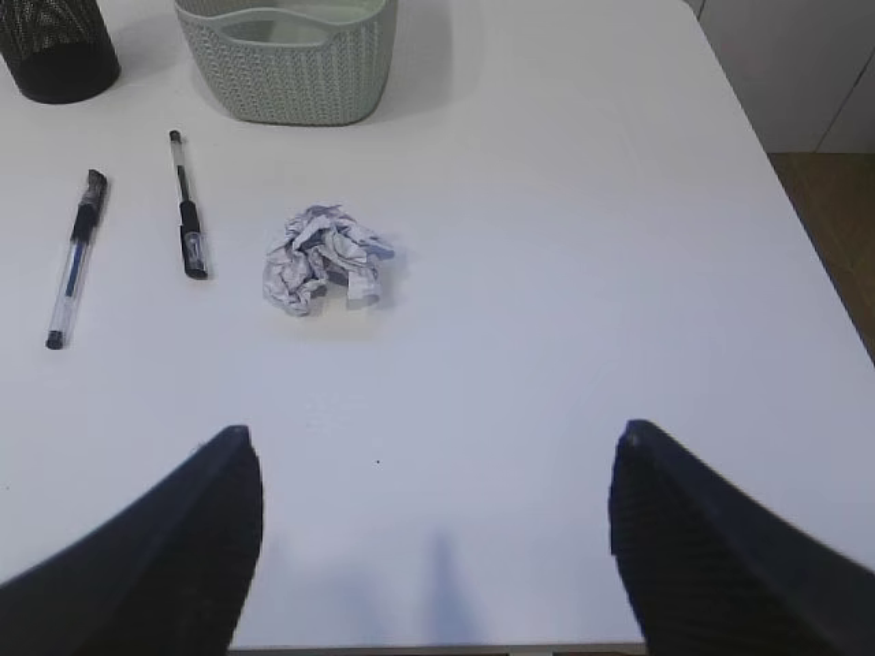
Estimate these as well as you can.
1. How far must the end effector travel sideways and vertically to aim directly at the basket located at column 290, row 62, in mm?
Left by 91 mm, up by 31 mm
2. How far is the paper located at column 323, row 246 laterally from where the fingertips are, in mm?
Left by 60 mm
3. How far is it, along the gripper's heading, from the fingertips to the paper, in mm?
274 mm
4. What's the camera's distance to the basket located at column 290, row 62, in mm?
466 mm
